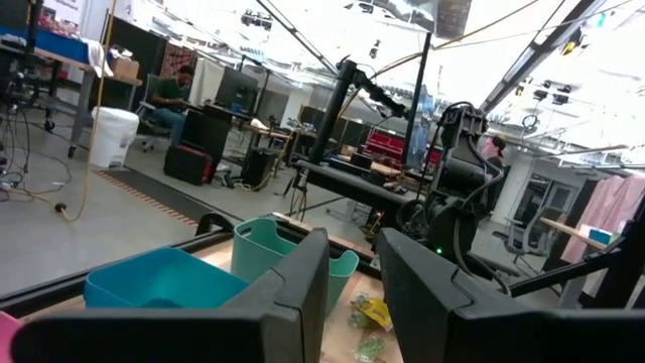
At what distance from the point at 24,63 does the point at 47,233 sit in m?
1.576

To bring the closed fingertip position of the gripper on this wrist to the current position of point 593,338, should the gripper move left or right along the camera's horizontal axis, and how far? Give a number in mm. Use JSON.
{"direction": "right", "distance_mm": 19}

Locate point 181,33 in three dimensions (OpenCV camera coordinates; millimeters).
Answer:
(-2178, -2290, 4919)

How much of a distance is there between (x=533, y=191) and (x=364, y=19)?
3.325 meters

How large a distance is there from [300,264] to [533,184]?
5.326 metres

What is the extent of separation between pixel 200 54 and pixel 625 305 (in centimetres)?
549.3

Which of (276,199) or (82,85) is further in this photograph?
(276,199)

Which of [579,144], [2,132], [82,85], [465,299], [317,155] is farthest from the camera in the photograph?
[579,144]

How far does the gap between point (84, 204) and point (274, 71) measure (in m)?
3.295

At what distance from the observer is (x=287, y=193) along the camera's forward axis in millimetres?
5051

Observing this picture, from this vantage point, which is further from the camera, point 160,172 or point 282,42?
point 282,42

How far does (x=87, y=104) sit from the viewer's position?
360.3cm

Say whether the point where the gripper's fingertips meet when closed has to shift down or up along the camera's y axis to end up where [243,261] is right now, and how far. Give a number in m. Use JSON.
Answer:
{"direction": "down", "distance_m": 0.101}

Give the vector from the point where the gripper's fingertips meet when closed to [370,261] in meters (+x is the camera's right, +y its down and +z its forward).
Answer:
(0.097, 0.164, 0.668)

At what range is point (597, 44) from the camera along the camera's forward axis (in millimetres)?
3389

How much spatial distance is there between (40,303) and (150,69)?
492.6 cm

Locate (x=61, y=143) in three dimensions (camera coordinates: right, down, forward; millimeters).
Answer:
(-3112, -483, 3814)

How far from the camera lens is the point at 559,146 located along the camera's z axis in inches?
176.89

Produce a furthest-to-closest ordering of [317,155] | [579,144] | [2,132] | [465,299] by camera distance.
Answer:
[579,144] → [2,132] → [317,155] → [465,299]

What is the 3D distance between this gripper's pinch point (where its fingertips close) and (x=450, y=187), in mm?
442

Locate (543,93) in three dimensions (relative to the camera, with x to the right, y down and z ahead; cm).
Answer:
(296.5, -124.0, 438.9)

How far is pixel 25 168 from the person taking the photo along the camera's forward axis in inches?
109.13

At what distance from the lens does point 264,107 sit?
5.115 m

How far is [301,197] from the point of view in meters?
1.337

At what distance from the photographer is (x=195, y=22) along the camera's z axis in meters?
4.865

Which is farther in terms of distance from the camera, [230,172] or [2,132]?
[230,172]

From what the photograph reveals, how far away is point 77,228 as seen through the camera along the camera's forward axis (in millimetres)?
2177
